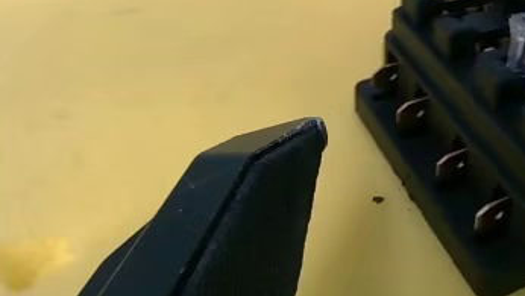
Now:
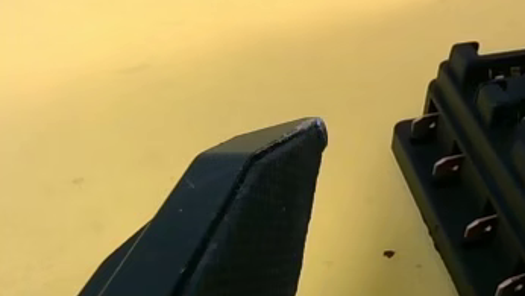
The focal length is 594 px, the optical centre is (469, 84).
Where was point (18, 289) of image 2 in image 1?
out of view
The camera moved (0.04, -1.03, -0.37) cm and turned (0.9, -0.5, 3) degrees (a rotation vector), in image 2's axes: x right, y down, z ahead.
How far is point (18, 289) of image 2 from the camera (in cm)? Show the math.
Same point in image 1: out of view, so can't triangulate
Depth ≈ 13.1 cm
